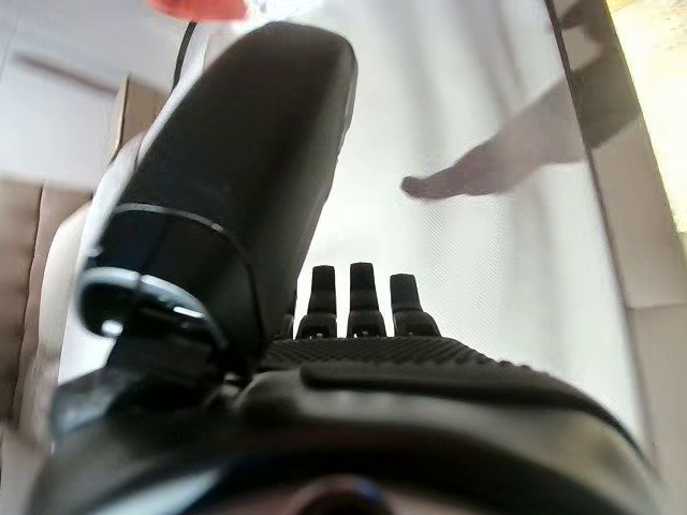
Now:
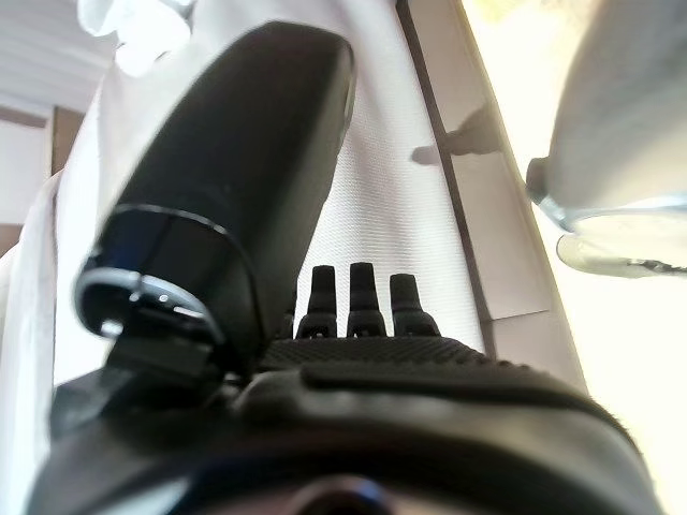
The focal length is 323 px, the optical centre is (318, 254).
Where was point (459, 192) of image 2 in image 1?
[606, 170]
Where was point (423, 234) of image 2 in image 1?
[569, 210]
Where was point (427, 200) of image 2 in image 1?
[575, 174]
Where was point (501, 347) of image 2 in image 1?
[639, 339]
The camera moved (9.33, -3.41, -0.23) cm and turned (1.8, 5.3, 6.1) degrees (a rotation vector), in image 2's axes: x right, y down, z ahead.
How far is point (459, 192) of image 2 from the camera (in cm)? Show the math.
Same point in image 1: (606, 170)
Lens distortion: small
With the camera's turn undone = (606, 170) rotated by (-1.8, -5.3, -6.1) degrees = (545, 160)
Disparity in x = 545 - 459 = 86 px
Pixels from centre = 545 - 318 = 227 px
Depth = (focal length · move right - pixels from centre · move ahead) / disparity = (323 · 9.33 - 227 · (-0.23)) / 86 = (3013.59 - (-52.21)) / 86 = 3065.8 / 86 = 35.6 cm
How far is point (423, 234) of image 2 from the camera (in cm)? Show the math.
Same point in image 1: (569, 210)
Lens distortion: small
With the camera's turn undone = (569, 210) rotated by (-1.8, -5.3, -6.1) degrees = (518, 200)
Disparity in x = 518 - 423 = 95 px
Pixels from centre = 518 - 318 = 200 px
Depth = (focal length · move right - pixels from centre · move ahead) / disparity = (323 · 9.33 - 200 · (-0.23)) / 95 = (3013.59 - (-46)) / 95 = 3059.59 / 95 = 32.2 cm
